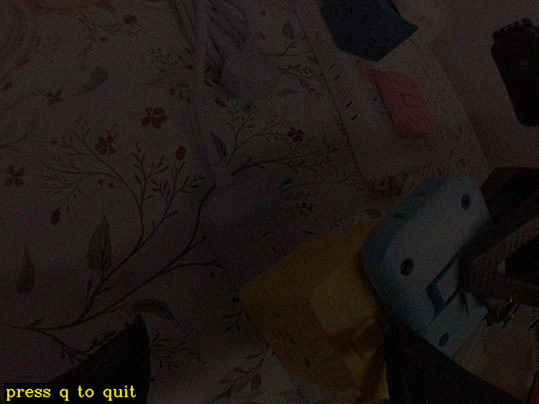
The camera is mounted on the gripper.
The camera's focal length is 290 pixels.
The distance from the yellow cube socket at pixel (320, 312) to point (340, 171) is 0.16 metres.
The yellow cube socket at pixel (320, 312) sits 0.09 metres from the camera.
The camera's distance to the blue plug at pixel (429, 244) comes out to 0.09 metres.
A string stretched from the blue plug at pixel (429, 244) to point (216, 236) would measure 0.10 metres.
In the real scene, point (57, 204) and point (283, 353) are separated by 0.14 metres, point to point.
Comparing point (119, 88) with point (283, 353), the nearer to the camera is point (283, 353).
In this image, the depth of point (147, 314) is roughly 0.13 metres.
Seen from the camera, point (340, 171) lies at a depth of 0.23 metres.
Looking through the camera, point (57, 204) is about 0.13 metres away.
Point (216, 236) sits 0.14 metres from the camera.
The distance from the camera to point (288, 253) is 0.15 metres.
